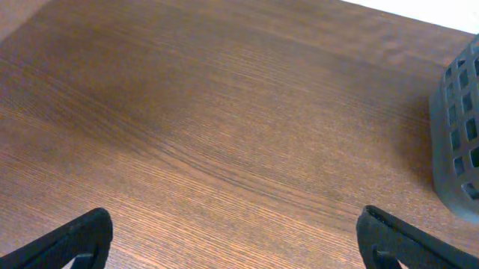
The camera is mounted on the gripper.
Only counting the approach direction, the container near (456,142) is forward of the fingertip plane by 17.2 cm.
Relative to the jaws, the side-to-side position of the container near (456,142) is 24.7 cm right.
